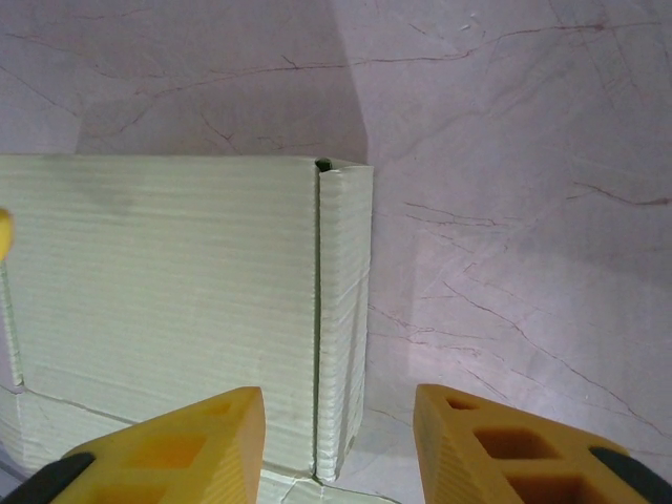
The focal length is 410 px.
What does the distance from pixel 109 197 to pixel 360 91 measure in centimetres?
9.4

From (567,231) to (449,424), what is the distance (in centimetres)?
9.0

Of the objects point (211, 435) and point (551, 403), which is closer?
point (211, 435)

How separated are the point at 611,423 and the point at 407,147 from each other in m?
0.116

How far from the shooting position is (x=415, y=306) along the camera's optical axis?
0.503 feet

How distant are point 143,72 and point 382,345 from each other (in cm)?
15.2

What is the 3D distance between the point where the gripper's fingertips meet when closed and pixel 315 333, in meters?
0.033

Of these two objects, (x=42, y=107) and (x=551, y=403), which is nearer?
(x=551, y=403)

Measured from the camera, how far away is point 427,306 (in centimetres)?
15.2

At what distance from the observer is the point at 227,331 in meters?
0.135

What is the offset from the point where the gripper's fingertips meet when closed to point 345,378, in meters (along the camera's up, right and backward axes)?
(-0.006, 0.003, -0.043)

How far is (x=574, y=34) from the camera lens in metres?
0.120

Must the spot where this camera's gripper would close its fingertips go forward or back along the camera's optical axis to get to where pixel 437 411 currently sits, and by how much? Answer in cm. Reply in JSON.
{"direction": "back", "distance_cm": 1.7}

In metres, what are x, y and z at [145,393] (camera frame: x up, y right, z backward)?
(-0.052, -0.070, -0.154)

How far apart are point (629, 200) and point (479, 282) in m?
0.051

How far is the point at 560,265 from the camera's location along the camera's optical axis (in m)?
0.134

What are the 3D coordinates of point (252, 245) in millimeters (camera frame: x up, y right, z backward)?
(3, -24, -125)

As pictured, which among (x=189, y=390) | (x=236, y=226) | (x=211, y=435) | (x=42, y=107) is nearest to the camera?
(x=211, y=435)

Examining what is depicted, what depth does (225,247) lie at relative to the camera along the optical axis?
0.421 feet

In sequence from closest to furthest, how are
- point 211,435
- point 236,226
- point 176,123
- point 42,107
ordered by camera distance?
point 211,435 → point 236,226 → point 176,123 → point 42,107

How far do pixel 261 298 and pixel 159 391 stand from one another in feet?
0.199

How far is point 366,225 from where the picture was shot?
145mm

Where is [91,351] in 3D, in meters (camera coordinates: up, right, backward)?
(-0.038, -0.093, -0.159)

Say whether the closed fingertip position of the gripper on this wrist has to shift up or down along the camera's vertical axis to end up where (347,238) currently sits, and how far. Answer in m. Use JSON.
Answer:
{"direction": "up", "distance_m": 0.039}

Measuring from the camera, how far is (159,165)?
131 millimetres

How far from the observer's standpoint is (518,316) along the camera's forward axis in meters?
0.141
